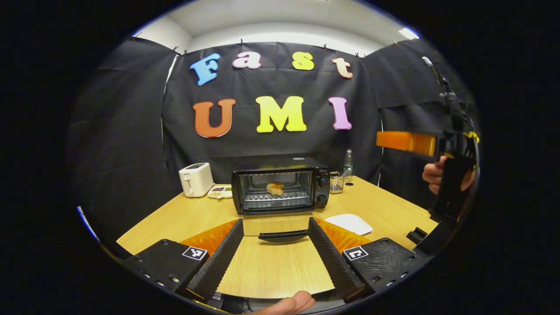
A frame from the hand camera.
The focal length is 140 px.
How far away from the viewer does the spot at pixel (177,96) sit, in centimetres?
76.3
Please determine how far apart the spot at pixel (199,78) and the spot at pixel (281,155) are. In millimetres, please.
965
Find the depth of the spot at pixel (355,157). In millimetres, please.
985
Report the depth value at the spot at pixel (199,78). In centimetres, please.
79.0
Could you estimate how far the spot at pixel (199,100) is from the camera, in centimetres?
82.7
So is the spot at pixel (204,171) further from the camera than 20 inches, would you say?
Yes
